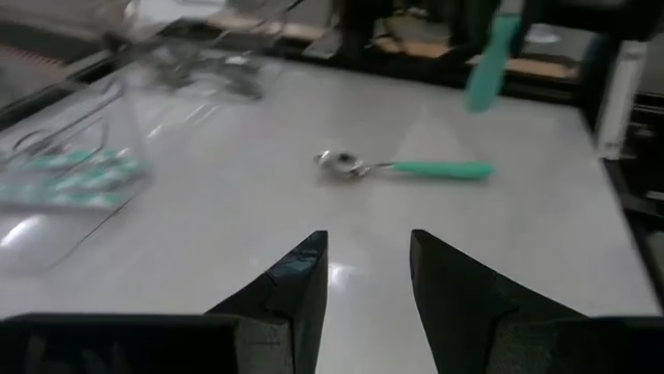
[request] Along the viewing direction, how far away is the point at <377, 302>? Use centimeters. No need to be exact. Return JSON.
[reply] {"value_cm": 27}
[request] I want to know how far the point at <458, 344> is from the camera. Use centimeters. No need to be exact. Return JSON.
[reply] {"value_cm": 7}
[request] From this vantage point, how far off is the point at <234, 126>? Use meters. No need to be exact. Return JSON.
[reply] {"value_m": 0.45}
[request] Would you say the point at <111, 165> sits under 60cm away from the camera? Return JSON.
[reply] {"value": true}
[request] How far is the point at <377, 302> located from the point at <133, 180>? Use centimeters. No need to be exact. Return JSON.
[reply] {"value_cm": 29}
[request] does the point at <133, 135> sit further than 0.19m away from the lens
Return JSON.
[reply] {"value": true}
